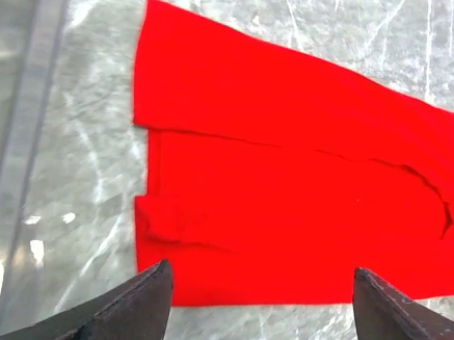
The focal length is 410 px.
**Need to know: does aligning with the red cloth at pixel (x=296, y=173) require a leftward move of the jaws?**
no

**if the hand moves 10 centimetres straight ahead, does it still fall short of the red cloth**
yes

